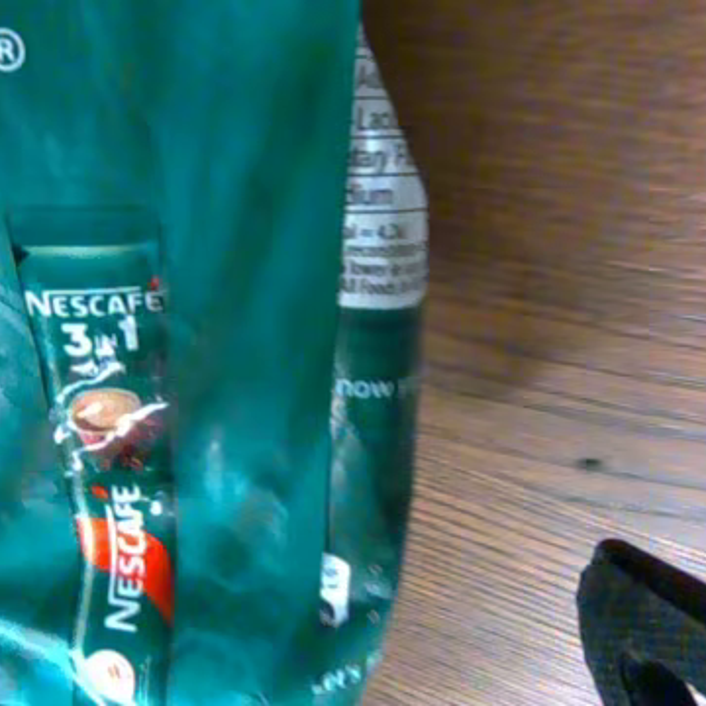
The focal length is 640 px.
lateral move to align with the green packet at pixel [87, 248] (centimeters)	2.1 left
